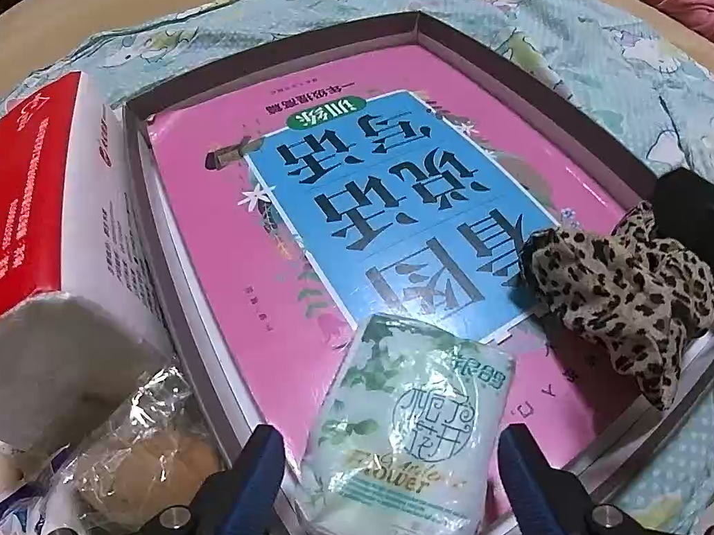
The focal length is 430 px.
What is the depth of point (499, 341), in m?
0.166
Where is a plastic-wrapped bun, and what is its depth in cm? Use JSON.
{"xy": [150, 455], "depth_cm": 11.2}
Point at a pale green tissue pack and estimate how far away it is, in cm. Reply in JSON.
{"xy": [406, 462], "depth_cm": 11.7}
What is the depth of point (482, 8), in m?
0.319
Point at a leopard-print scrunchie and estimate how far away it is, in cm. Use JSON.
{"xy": [614, 289], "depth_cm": 14.4}
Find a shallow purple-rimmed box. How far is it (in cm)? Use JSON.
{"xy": [538, 91], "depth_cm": 21.9}
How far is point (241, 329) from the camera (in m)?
0.165
